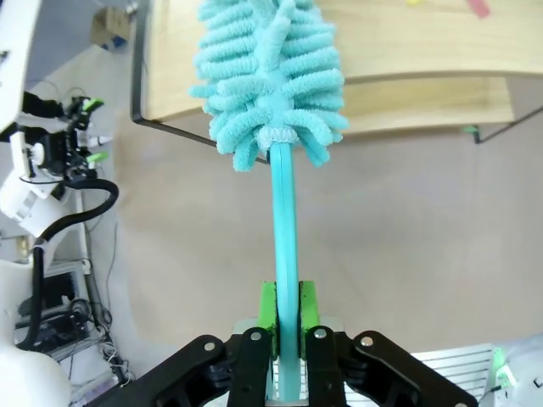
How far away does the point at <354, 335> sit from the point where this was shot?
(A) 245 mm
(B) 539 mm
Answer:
(B)
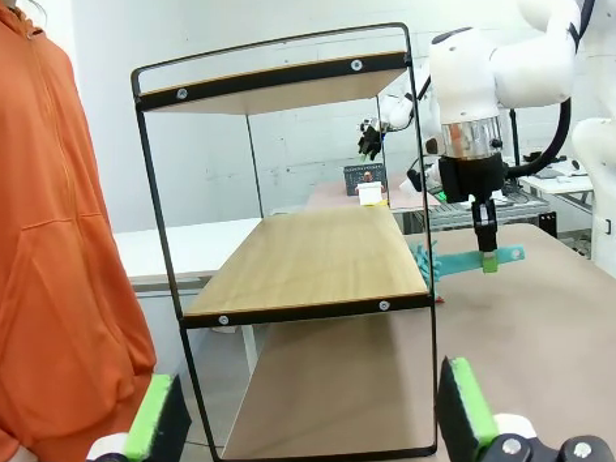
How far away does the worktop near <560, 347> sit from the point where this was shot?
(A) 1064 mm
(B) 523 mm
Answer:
(B)
